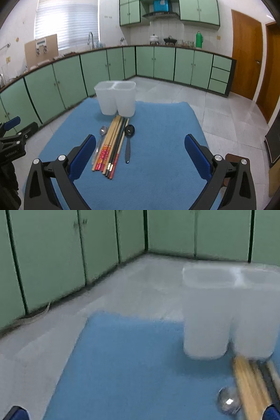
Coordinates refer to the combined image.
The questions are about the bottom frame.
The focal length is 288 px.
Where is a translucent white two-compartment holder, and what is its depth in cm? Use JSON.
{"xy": [233, 314], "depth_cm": 37.5}
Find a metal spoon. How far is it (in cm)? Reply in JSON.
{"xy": [229, 402], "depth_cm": 33.0}
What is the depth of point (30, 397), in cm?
105.4
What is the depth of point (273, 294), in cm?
34.5
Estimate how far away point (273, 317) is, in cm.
36.6
